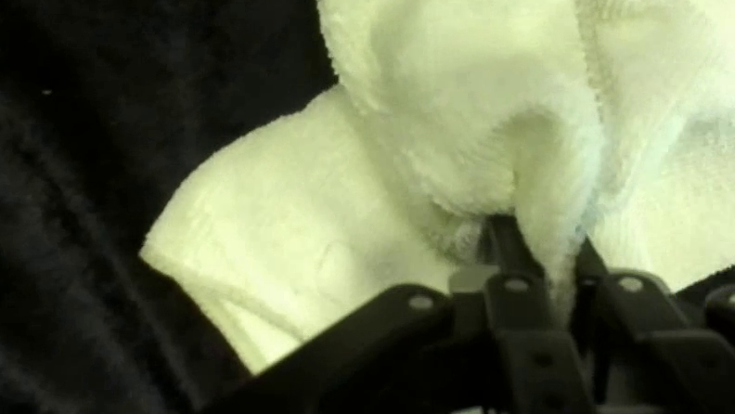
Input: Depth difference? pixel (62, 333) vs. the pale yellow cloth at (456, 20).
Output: 2.4 in
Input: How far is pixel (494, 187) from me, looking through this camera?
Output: 6.2 in
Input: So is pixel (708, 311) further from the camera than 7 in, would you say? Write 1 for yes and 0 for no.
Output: 0
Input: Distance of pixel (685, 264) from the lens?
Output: 6.9 in
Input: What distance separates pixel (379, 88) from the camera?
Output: 6.5 in
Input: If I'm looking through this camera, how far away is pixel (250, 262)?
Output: 7.1 in
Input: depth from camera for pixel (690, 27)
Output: 6.2 in
